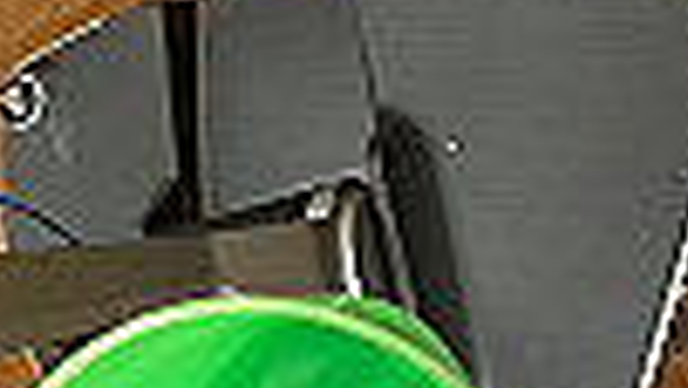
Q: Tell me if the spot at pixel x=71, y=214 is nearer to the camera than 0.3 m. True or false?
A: False.
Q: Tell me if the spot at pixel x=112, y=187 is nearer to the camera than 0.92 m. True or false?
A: True.
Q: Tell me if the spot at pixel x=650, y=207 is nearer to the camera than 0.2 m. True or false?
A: False.
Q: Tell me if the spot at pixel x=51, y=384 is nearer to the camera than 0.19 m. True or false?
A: True.
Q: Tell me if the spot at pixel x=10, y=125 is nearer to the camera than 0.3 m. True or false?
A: False.
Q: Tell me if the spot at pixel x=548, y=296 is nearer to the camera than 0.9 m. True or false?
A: True.
